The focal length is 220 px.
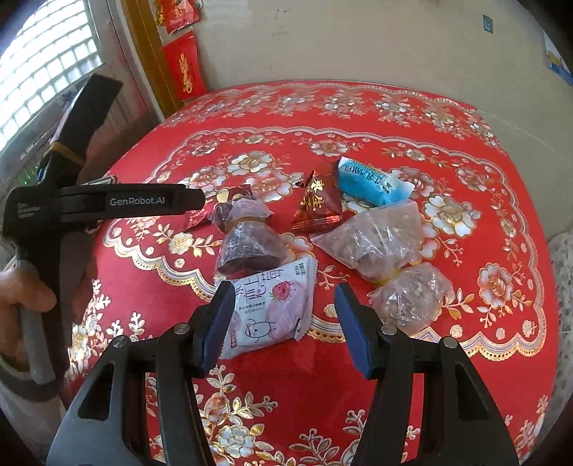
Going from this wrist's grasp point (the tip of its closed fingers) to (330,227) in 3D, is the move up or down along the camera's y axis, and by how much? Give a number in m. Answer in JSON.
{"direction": "up", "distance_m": 0.042}

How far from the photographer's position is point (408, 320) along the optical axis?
0.375ft

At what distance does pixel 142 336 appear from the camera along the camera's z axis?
157 mm

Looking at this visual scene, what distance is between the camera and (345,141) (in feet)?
0.913

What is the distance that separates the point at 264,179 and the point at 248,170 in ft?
0.109

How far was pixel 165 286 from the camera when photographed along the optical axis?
0.611 ft

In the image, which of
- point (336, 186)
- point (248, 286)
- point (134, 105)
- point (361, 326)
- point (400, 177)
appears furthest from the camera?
point (134, 105)

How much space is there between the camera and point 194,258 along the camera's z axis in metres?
0.201

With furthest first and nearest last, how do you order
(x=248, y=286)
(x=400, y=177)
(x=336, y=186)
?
(x=400, y=177), (x=336, y=186), (x=248, y=286)

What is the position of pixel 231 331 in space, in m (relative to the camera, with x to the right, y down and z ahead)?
(-0.036, 0.066, 0.137)

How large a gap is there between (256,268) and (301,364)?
0.255 feet

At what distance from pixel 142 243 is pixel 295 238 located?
0.600 feet

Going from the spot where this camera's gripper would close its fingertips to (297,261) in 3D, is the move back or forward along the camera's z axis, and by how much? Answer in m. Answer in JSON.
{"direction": "forward", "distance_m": 0.037}

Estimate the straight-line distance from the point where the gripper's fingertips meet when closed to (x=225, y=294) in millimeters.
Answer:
40

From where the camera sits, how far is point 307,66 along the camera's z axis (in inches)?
18.70

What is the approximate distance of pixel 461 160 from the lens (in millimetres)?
222

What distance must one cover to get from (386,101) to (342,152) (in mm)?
234

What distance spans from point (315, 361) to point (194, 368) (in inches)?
3.78

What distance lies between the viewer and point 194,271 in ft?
0.630

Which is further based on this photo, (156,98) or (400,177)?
(156,98)

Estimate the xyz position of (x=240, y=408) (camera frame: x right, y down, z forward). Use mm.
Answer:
(-30, 121, 116)

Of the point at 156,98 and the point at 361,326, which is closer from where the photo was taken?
the point at 361,326

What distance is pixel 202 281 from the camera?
18.4 cm

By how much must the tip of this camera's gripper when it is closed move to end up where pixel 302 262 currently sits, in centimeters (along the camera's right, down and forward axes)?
(1.3, -1.5, 3.6)

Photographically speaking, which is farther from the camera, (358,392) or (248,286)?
(248,286)

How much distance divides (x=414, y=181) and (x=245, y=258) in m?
0.201

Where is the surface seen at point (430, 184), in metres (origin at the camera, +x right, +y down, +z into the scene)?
(0.167, -0.056, 0.206)
